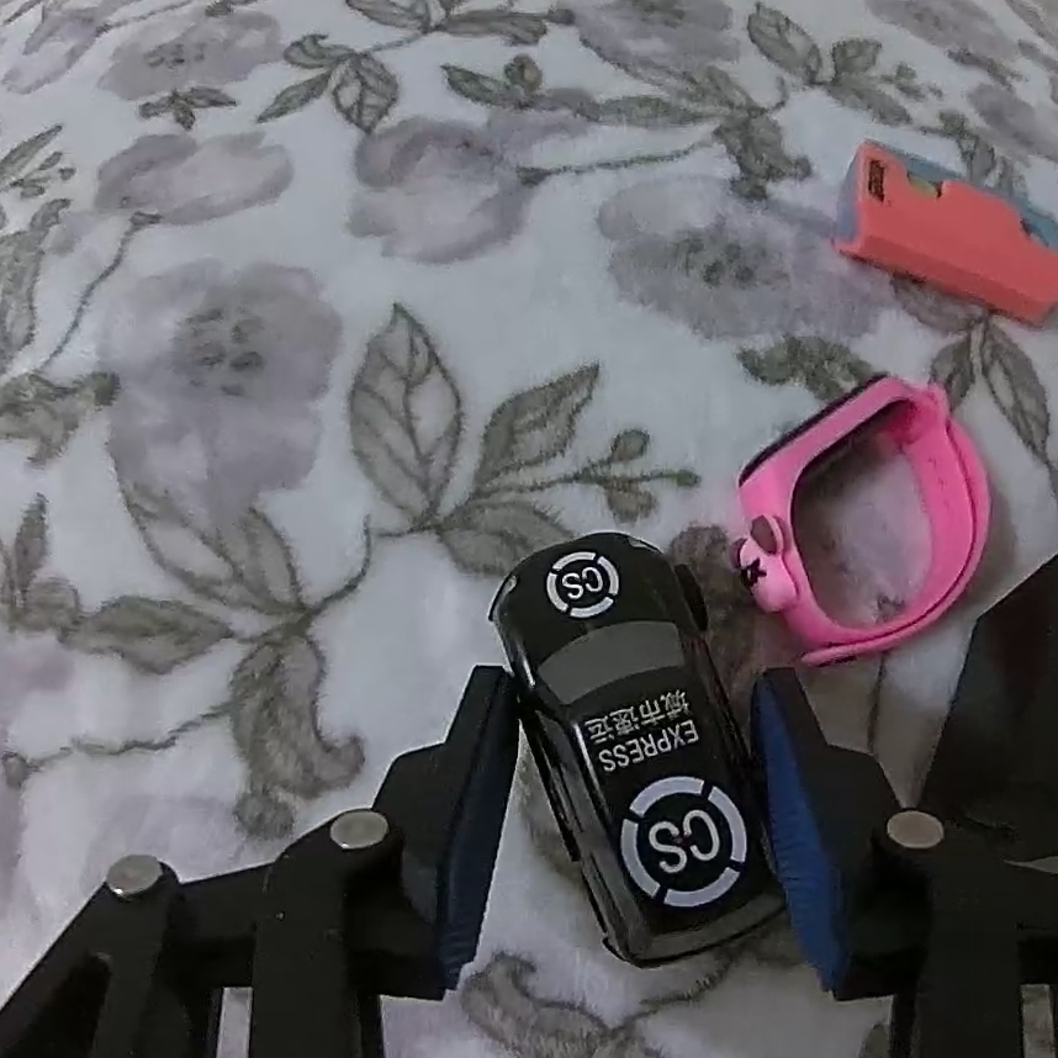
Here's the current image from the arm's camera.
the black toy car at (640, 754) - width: 30 millimeters.
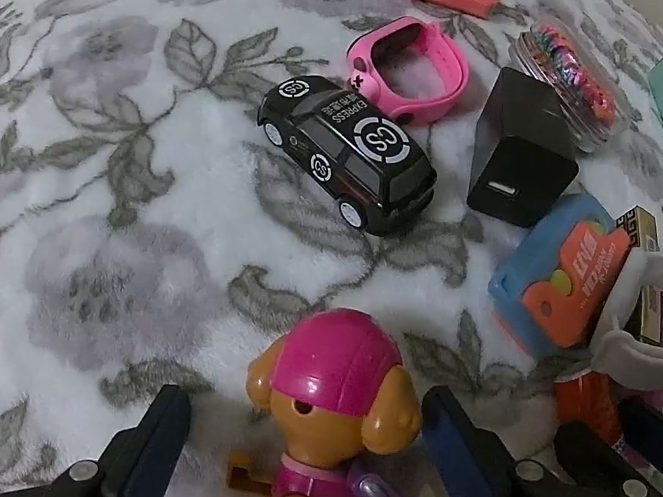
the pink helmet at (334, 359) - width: 26 millimeters.
